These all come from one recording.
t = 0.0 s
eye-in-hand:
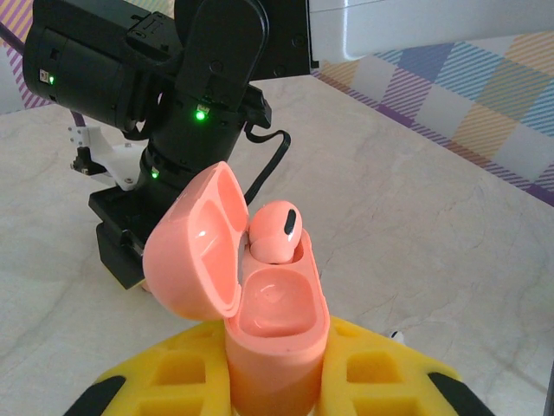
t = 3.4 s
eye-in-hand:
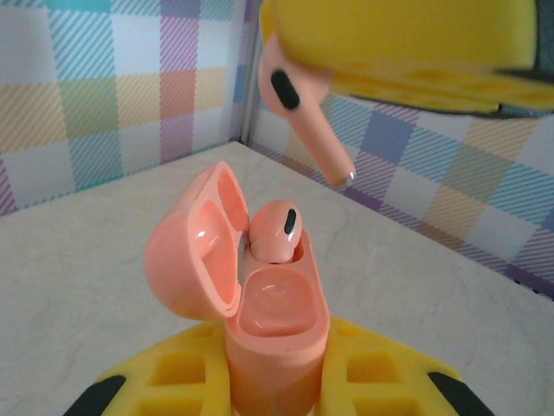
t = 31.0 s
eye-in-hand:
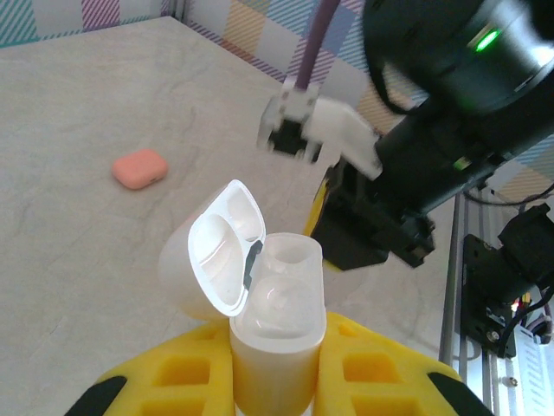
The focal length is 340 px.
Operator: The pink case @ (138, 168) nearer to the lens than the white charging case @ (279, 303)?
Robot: No
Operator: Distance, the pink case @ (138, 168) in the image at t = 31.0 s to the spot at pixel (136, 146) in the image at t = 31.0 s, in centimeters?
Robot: 6.5 cm
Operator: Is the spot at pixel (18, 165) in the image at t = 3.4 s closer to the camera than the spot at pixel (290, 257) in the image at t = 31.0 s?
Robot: No
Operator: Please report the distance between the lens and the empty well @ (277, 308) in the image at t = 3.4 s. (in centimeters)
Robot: 7.2 cm
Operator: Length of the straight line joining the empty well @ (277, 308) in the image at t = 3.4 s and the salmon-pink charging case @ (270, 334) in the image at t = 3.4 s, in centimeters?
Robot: 0.7 cm
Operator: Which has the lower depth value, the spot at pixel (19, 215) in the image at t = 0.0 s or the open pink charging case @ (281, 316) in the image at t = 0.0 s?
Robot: The open pink charging case @ (281, 316) in the image at t = 0.0 s
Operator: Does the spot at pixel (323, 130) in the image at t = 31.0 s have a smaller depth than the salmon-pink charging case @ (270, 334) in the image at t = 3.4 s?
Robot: No
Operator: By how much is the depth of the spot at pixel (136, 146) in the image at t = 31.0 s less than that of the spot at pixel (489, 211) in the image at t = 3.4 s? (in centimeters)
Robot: 18.4 cm
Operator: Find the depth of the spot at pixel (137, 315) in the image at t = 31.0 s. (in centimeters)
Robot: 30.1 cm
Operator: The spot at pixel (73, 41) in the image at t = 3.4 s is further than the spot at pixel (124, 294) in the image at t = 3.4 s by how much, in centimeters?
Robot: 6.7 cm
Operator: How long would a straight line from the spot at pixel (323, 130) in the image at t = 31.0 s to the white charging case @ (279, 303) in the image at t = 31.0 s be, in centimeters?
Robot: 13.7 cm
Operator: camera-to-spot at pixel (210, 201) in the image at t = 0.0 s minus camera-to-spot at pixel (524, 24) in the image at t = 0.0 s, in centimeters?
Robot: -8.4 cm
